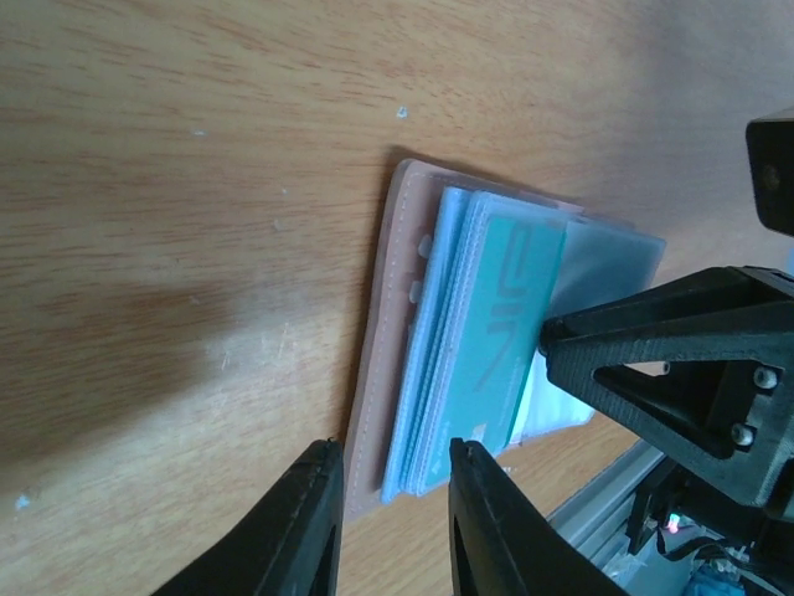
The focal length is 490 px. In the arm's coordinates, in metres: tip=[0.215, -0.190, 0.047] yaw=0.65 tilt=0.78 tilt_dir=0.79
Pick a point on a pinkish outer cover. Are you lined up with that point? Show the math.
Pinkish outer cover: pixel (371, 374)
Going straight down, the gripper lands at: (286, 389)
Error right in the picture ≈ 0.024 m
Error up in the picture ≈ -0.002 m
Picture right, in the arm's axes = (cos(yaw), sin(yaw)) = (cos(0.65), sin(0.65)) = (0.796, 0.605)
Picture up, in the arm's axes = (-sin(yaw), cos(yaw)) = (-0.605, 0.796)
Move = error right × picture right + error up × picture up = 0.024 × (0.796, 0.605) + (-0.002) × (-0.605, 0.796) = (0.020, 0.013) m
New position = tip + move = (0.215, -0.190) + (0.020, 0.013) = (0.235, -0.177) m
Distance to move = √(0.020² + 0.013²) = 0.024 m
Lined up (within 0.02 m)? 0.024 ≥ 0.02, so no
